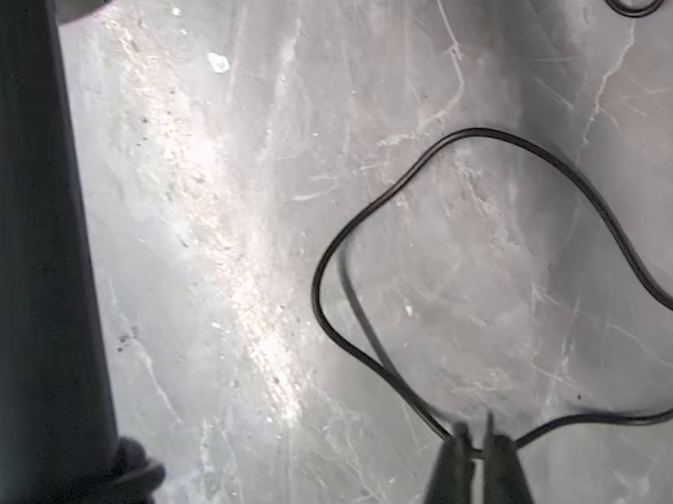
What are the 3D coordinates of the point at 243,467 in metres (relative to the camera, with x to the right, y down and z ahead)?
(-0.050, 0.119, 0.401)

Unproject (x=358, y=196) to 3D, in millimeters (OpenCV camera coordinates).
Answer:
(16, -32, 349)

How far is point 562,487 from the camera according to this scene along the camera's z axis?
36.4cm

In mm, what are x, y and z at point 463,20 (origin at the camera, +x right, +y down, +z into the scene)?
(74, -126, 314)

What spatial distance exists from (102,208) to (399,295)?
18.5 cm

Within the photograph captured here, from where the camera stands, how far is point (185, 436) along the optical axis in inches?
15.88

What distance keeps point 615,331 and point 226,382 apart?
23.8 centimetres

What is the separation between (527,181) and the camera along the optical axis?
1.073 ft

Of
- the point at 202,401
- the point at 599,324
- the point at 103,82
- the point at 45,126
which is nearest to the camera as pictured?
the point at 45,126

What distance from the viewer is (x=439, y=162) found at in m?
0.335

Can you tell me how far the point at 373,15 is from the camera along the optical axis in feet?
1.063

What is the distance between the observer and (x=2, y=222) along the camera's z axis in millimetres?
145

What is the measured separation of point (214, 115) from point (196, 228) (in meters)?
0.064

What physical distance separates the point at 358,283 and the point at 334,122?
0.300 ft

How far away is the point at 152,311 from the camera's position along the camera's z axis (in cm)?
39.0

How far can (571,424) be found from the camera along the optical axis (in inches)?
13.84

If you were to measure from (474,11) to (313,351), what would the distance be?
0.703ft

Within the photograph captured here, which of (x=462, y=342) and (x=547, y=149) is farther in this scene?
(x=462, y=342)

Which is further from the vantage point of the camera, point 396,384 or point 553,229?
point 396,384

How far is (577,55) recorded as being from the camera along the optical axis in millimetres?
305

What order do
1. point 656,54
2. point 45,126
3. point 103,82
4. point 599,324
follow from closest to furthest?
point 45,126 → point 656,54 → point 599,324 → point 103,82

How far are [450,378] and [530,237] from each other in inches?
3.70

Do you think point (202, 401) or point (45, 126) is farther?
point (202, 401)
